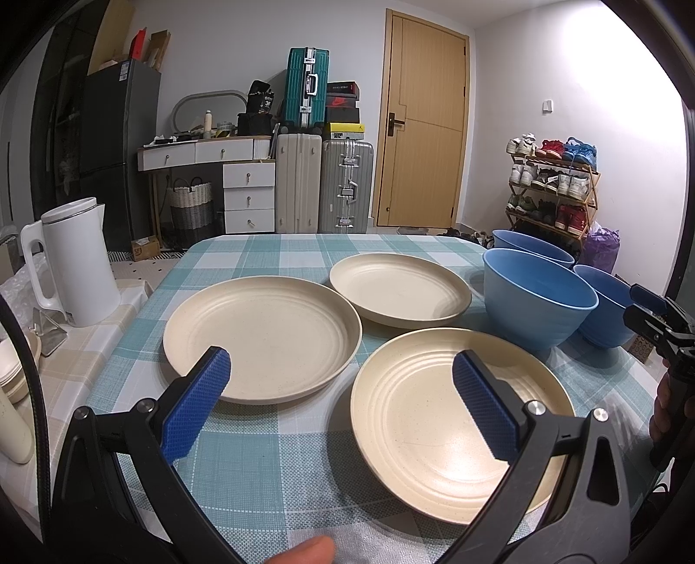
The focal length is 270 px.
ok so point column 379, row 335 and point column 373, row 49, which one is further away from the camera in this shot point column 373, row 49
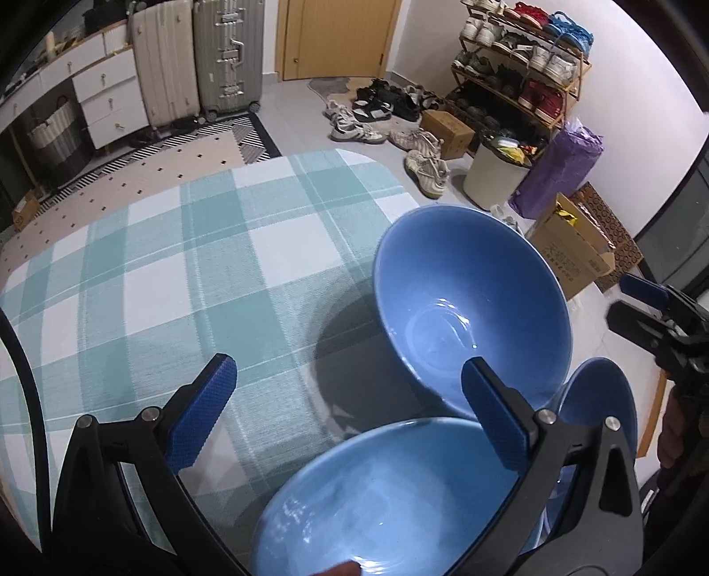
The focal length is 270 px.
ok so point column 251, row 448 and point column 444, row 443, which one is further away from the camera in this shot point column 251, row 448
